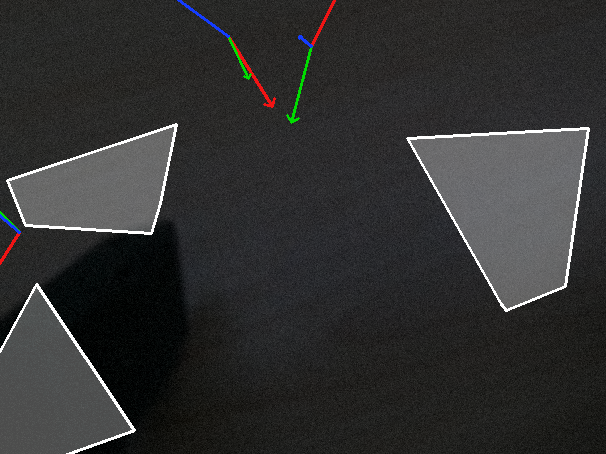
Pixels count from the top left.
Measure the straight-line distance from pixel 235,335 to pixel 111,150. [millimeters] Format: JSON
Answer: {"value_mm": 53}
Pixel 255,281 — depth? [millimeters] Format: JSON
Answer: {"value_mm": 107}
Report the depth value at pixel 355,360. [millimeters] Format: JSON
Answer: {"value_mm": 98}
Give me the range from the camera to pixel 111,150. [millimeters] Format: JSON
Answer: {"value_mm": 124}
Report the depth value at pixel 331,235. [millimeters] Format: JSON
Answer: {"value_mm": 110}
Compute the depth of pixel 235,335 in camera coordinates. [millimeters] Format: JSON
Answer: {"value_mm": 103}
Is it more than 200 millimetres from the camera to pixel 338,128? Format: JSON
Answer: {"value": false}
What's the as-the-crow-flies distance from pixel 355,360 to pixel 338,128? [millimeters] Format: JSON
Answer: {"value_mm": 53}
